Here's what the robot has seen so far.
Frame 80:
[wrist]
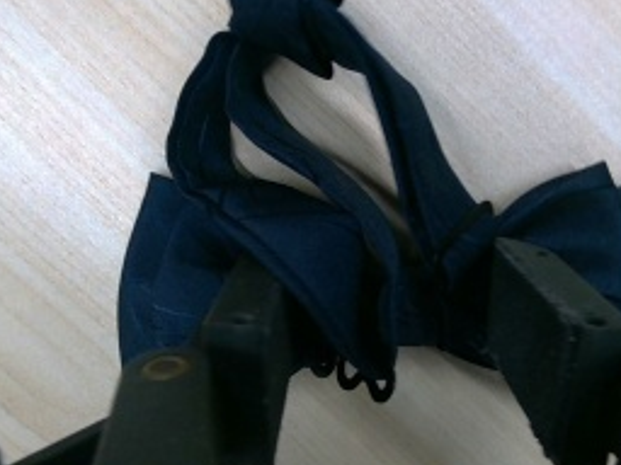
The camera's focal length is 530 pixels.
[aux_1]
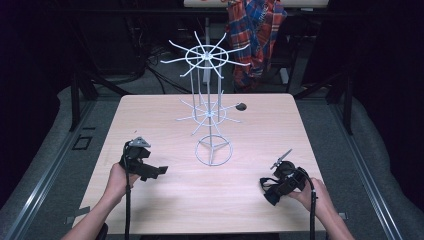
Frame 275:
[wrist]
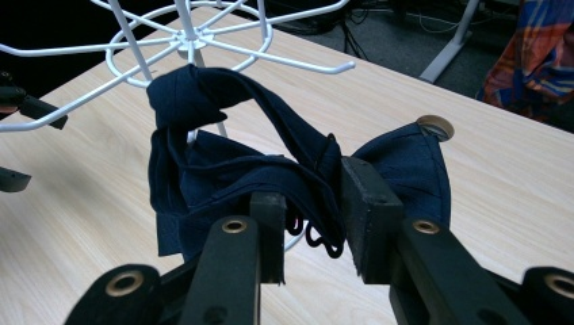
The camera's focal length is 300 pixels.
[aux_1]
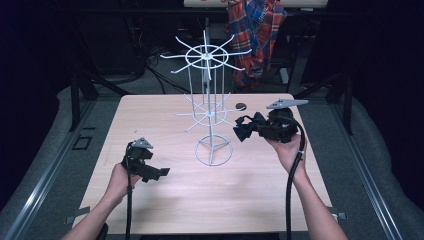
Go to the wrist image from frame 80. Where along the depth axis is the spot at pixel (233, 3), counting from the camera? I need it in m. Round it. 0.11 m
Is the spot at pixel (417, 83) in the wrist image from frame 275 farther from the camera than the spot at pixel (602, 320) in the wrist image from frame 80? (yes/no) Yes
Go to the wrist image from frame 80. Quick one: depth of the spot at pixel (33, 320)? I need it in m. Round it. 0.13 m
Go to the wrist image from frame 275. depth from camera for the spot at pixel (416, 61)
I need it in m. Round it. 1.43 m
